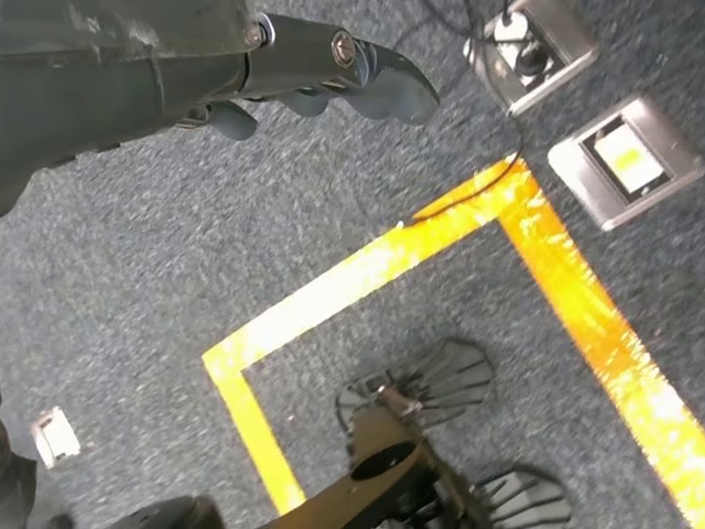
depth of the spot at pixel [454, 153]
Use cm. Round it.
64 cm

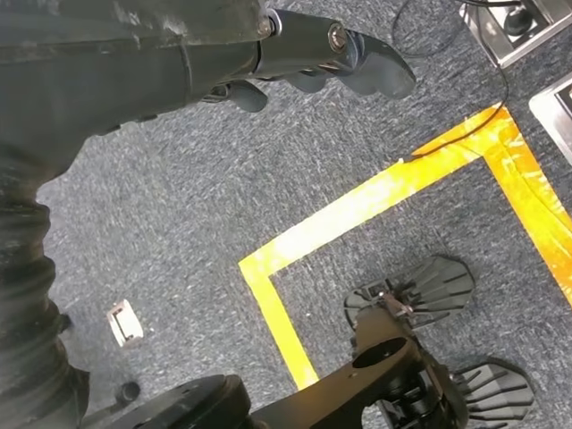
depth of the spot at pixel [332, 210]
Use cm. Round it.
71 cm

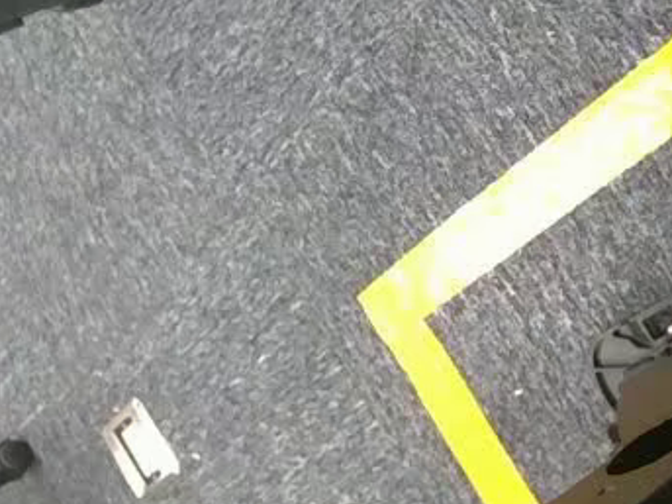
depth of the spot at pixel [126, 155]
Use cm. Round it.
105 cm

